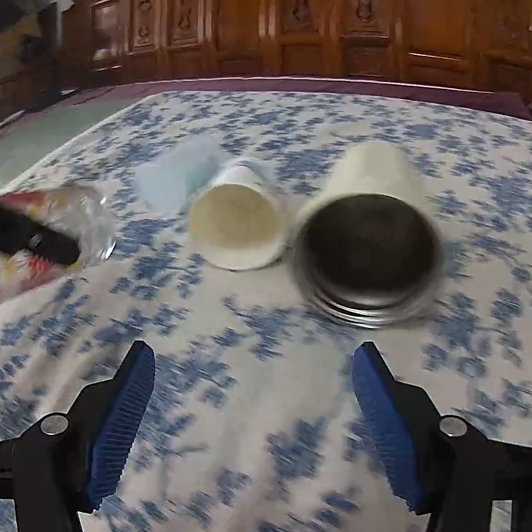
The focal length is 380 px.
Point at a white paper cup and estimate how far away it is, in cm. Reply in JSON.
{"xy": [236, 223], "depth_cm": 27.7}
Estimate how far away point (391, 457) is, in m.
0.075
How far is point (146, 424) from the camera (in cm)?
19.4
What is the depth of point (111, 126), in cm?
63.0
